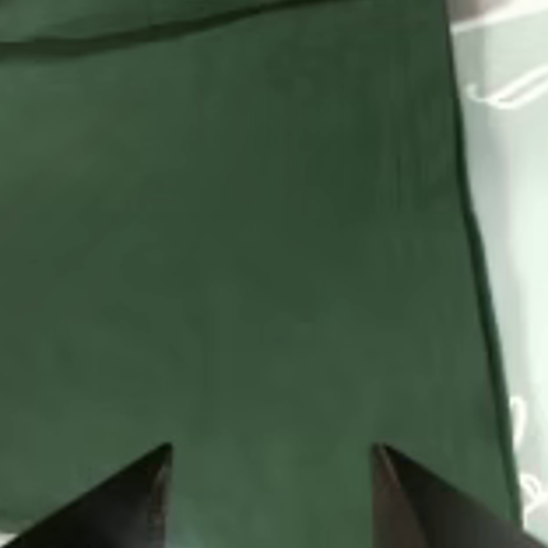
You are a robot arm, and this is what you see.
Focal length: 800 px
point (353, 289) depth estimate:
0.273 m
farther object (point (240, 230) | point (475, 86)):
point (240, 230)
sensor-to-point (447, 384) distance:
0.261 m
